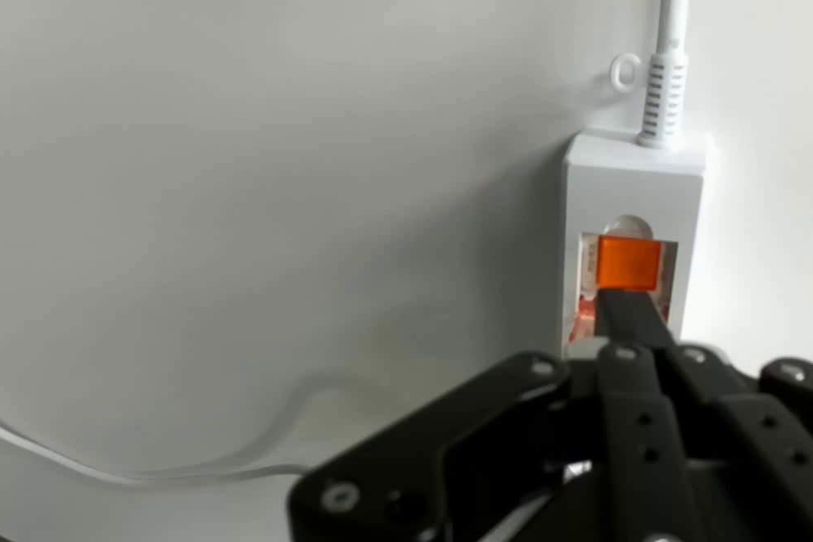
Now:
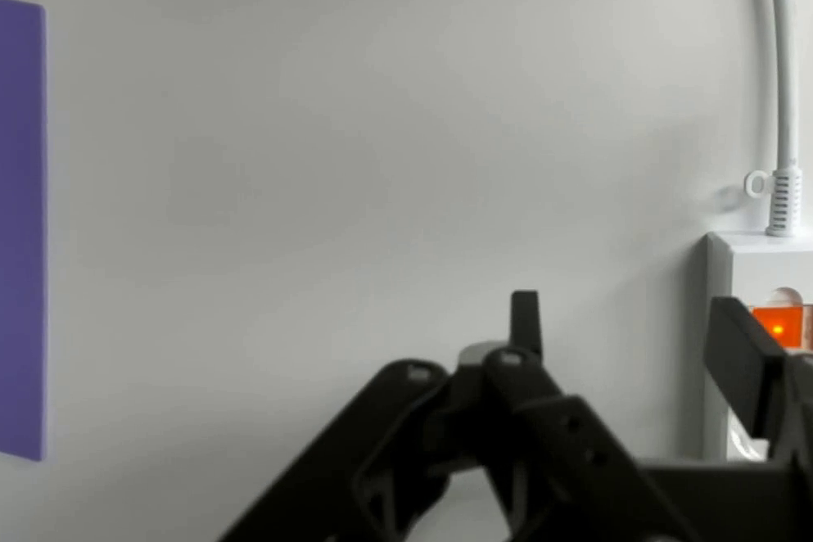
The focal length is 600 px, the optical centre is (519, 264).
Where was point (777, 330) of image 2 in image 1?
[630, 265]
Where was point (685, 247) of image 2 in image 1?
[548, 149]
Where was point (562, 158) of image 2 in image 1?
[398, 23]
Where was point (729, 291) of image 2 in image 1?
[565, 215]
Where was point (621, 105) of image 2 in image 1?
out of view
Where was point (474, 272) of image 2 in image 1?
[316, 157]
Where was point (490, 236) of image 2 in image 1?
[328, 116]
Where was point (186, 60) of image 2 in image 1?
out of view
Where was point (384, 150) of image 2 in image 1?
[199, 3]
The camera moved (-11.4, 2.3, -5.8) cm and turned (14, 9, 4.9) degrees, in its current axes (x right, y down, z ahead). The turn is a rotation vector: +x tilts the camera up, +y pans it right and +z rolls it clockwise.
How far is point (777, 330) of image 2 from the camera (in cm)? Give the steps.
In image 1: (630, 265)
Lens distortion: small
Corrected for the turn = (630, 265) rotated by (-14, -9, -4.9) degrees = (542, 408)
Disparity in x = 542 - 777 = -235 px
Pixels from centre = 542 - 519 = 23 px
Depth = (focal length × move right - pixels from centre × move ahead) / disparity = (600 × (-11.4) - 23 × (-5.8)) / (-235) = (-6840 - (-133.4)) / (-235) = -6706.6 / (-235) = 28.5 cm
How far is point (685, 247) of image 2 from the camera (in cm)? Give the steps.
In image 1: (548, 149)
Lens distortion: small
Corrected for the turn = (548, 149) rotated by (-14, -9, -4.9) degrees = (450, 299)
Disparity in x = 450 - 685 = -235 px
Pixels from centre = 450 - 519 = -69 px
Depth = (focal length × move right - pixels from centre × move ahead) / disparity = (600 × (-11.4) - (-69) × (-5.8)) / (-235) = (-6840 - 400.2) / (-235) = -7240.2 / (-235) = 30.8 cm
